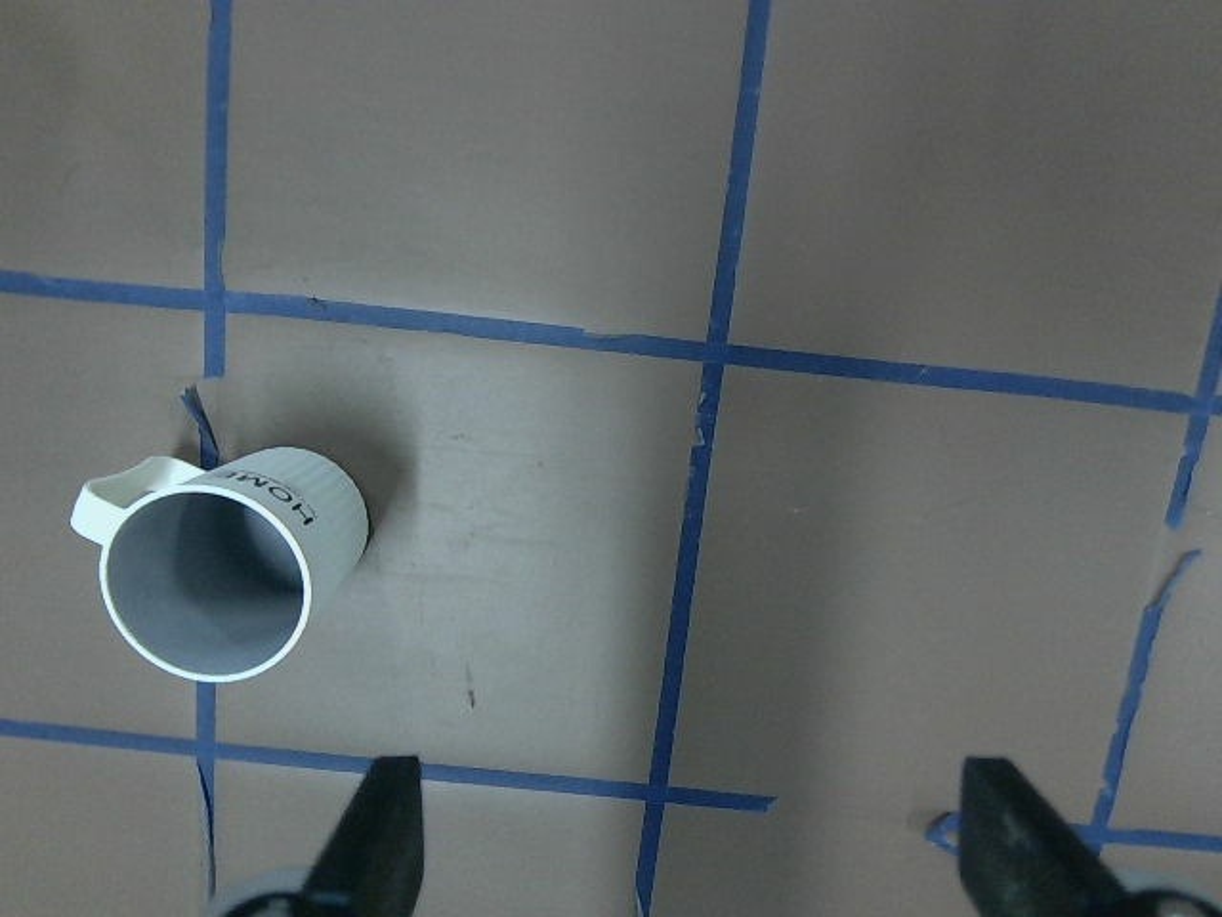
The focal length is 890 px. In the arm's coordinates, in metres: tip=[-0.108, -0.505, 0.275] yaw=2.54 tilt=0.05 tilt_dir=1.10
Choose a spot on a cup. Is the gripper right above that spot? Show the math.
Cup: at (218, 564)
Where the gripper would land: (641, 484)
Error right in the picture ~ -0.205 m
Error up in the picture ~ -0.030 m
Picture right, in the arm's axes = (cos(yaw), sin(yaw)) = (cos(2.54), sin(2.54)) = (-0.824, 0.566)
Picture up, in the arm's axes = (-sin(yaw), cos(yaw)) = (-0.566, -0.824)
Move = error right * picture right + error up * picture up = -0.205 * (-0.824, 0.566) + (-0.030) * (-0.566, -0.824) = (0.186, -0.091) m
Goal = tip + move = (-0.108, -0.505) + (0.186, -0.091) = (0.078, -0.596) m
Length of the move = sqrt(0.186**2 + (-0.091)**2) = 0.207 m
Lined up (within 0.02 m)? 0.207 >= 0.02, so no
